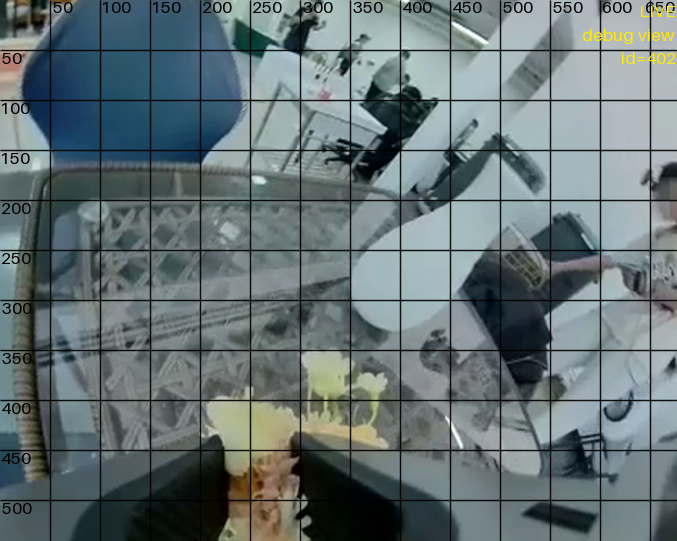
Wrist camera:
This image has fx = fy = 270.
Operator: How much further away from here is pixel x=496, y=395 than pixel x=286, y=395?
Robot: Approximately 21.2 cm.
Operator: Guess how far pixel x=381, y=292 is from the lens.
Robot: Approximately 28.7 cm.
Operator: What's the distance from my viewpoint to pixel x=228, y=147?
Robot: Approximately 206.6 cm.
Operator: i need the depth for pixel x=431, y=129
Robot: Approximately 238.0 cm.
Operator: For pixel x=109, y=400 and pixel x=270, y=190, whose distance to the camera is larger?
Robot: Pixel x=270, y=190.
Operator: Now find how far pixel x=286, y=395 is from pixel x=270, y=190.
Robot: Approximately 28.8 cm.
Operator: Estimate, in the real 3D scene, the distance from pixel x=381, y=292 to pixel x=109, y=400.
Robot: Approximately 26.1 cm.
